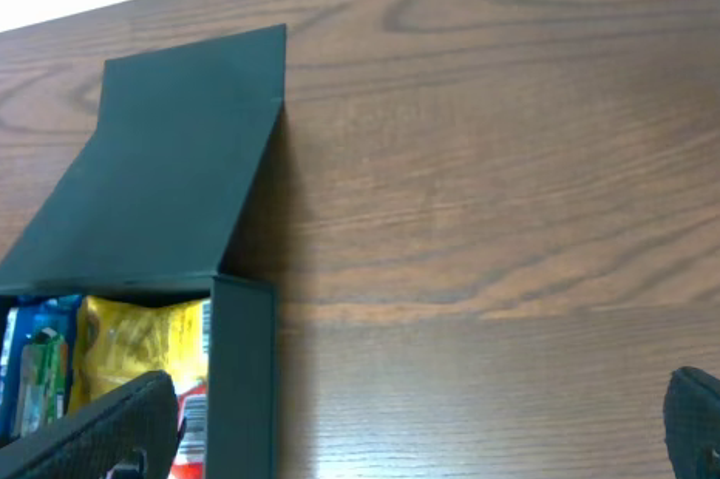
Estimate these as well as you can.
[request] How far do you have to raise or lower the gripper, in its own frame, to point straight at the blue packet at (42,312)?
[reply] down by 14.1 cm
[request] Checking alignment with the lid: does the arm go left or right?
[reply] left
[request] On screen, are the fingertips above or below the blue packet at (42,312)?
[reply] below
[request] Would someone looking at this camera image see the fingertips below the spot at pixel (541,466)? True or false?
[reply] false
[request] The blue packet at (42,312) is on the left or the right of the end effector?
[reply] left
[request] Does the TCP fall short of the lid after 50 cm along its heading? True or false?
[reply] false
